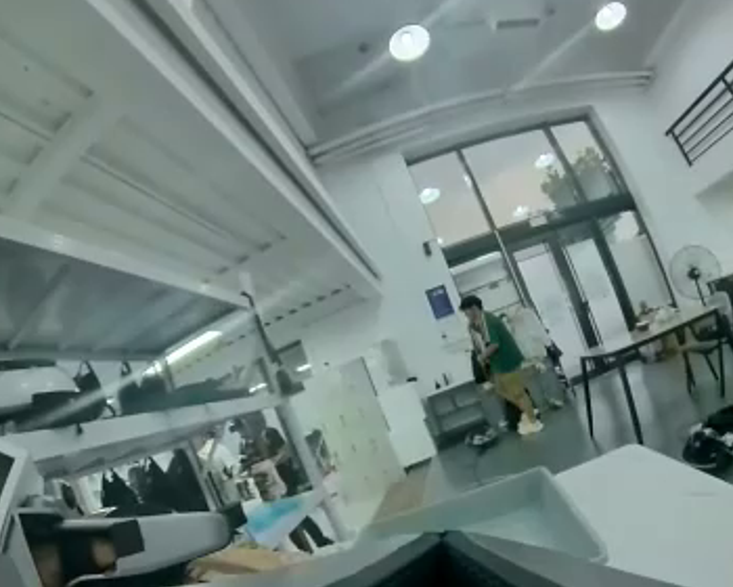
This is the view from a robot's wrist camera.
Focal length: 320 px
sensor-to-pixel (x=702, y=261) distance	2.85 meters
distance camera to pixel (x=237, y=133)	1.73 meters
direct distance pixel (x=702, y=261)–pixel (x=367, y=210)	4.89 meters
true distance pixel (x=237, y=133) to pixel (x=319, y=101)	3.68 meters
depth at pixel (x=319, y=101)	4.81 meters
